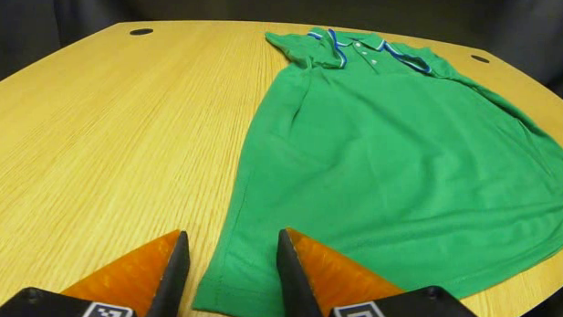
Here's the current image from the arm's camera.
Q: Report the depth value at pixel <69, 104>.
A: around 25.2 centimeters
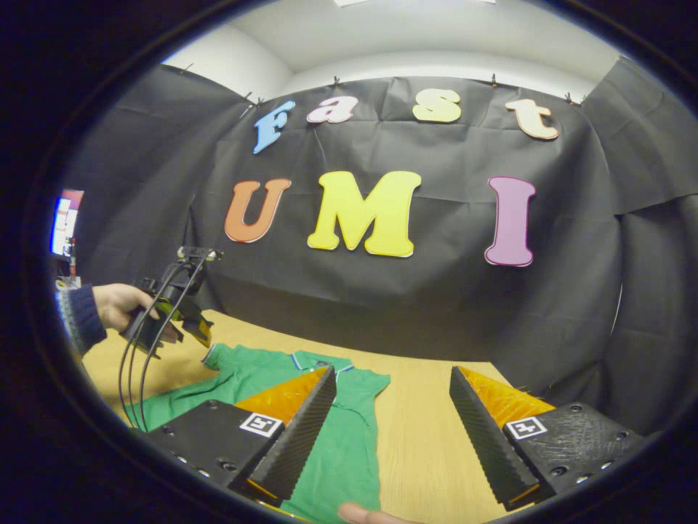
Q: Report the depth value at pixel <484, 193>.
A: around 60.4 centimeters
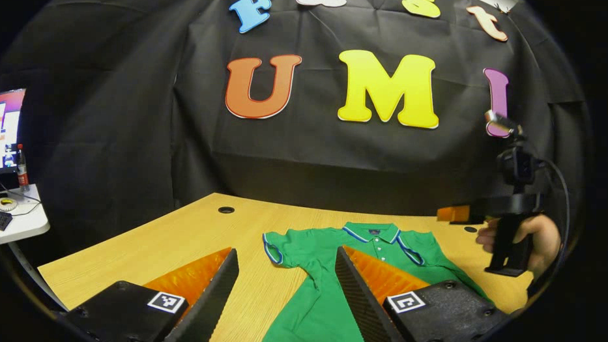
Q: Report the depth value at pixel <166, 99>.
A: around 65.9 centimeters
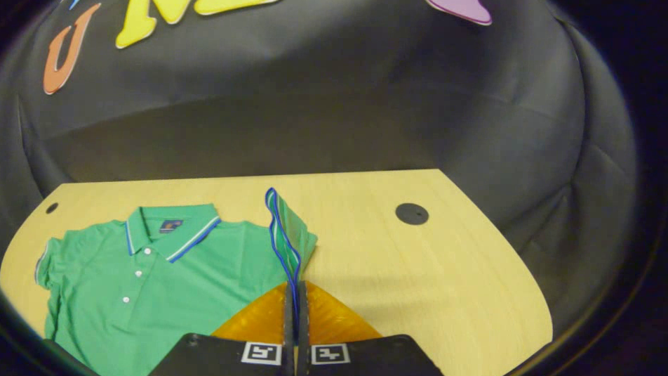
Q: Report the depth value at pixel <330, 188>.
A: around 38.4 centimeters
